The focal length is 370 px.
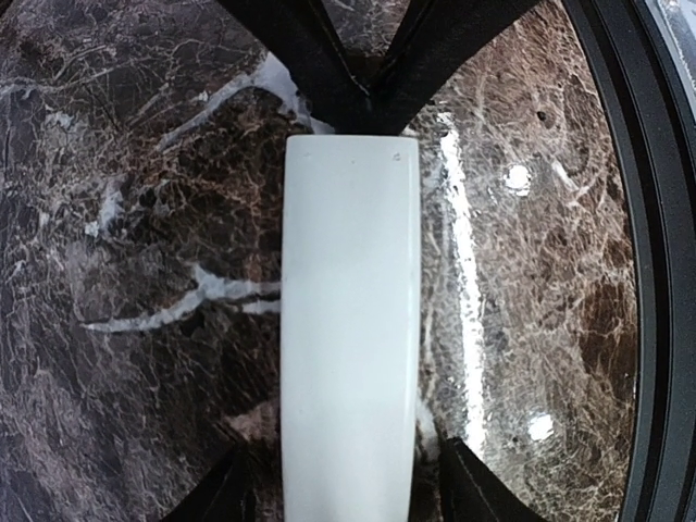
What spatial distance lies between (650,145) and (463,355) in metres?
0.107

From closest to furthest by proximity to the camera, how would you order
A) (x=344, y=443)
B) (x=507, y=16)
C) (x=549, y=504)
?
(x=507, y=16), (x=344, y=443), (x=549, y=504)

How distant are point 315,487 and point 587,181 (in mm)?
117

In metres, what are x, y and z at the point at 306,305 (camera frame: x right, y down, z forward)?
(-0.006, 0.008, 0.073)

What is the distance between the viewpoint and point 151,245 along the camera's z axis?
100mm

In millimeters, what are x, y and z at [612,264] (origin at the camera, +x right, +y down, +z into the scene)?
(88, 1, 98)

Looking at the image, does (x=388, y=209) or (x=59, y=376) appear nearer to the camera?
(x=388, y=209)

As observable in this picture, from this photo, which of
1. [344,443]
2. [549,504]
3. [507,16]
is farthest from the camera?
[549,504]

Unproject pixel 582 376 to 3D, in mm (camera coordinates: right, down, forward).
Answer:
(76, 36, 96)

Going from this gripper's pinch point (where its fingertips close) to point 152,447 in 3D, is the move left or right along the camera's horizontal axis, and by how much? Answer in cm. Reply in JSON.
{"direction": "left", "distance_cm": 6.0}

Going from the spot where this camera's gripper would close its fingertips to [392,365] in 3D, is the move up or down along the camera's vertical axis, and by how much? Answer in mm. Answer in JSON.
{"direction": "up", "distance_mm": 33}

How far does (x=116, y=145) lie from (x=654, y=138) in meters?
0.191

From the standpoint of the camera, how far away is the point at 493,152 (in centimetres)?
10.1

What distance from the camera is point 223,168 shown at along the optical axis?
0.101 metres

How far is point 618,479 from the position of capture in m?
0.092

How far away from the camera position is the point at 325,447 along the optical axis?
7.1 centimetres

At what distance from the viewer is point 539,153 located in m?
0.100

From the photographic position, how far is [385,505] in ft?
0.232

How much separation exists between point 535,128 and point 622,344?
0.076 meters

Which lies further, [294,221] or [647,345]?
[647,345]

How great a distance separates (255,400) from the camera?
0.097m

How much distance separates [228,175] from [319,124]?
0.030 m

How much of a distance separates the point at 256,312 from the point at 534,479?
10.1 cm

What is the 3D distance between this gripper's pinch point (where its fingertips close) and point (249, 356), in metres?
0.040

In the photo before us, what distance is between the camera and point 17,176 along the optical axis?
0.337ft

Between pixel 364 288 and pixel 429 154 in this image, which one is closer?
pixel 364 288

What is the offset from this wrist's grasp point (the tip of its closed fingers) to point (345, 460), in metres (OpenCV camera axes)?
(-0.001, -0.013, -0.022)
